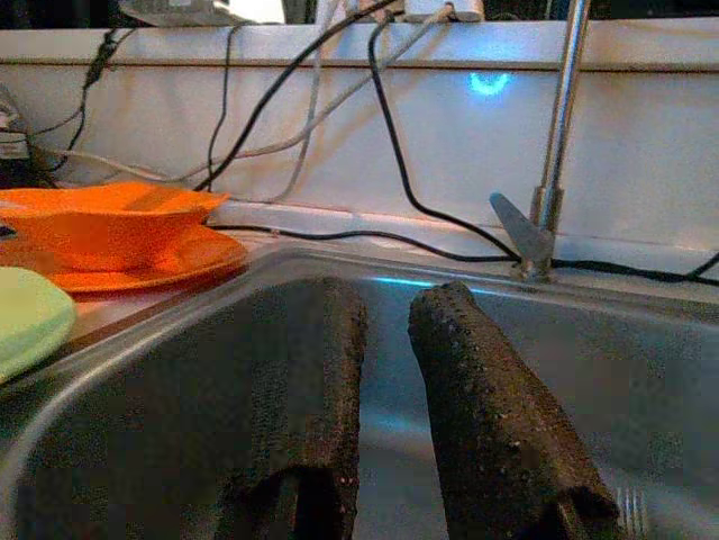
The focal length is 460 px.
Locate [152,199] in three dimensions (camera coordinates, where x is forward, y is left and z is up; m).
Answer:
(0.478, 0.221, 0.068)

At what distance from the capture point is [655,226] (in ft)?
1.471

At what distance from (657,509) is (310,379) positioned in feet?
1.462

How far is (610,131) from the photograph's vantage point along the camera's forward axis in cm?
43.4

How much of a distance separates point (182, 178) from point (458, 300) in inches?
21.95

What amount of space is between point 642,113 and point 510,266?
18.7cm

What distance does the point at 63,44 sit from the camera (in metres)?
0.598

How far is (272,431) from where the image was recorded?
0.061 m

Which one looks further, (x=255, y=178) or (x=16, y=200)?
(x=255, y=178)

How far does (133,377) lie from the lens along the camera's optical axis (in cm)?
26.2

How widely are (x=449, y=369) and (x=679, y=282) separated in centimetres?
46.5

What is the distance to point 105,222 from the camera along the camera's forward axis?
13.12 inches

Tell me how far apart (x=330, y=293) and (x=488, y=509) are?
0.169ft

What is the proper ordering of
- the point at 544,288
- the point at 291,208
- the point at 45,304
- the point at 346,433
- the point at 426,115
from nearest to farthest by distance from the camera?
the point at 346,433
the point at 45,304
the point at 544,288
the point at 426,115
the point at 291,208

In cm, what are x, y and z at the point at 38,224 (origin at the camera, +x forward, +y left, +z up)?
(32.8, 23.5, 2.9)

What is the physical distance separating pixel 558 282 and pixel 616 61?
20.7 cm

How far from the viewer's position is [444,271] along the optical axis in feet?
1.441

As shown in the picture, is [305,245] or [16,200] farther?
[305,245]

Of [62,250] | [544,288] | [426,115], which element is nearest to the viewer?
[62,250]

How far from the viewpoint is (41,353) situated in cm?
20.3

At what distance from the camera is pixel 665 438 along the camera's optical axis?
1.245 ft

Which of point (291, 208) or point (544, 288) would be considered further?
point (291, 208)

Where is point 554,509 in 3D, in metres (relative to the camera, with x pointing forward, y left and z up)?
(0.054, -0.024, -0.030)
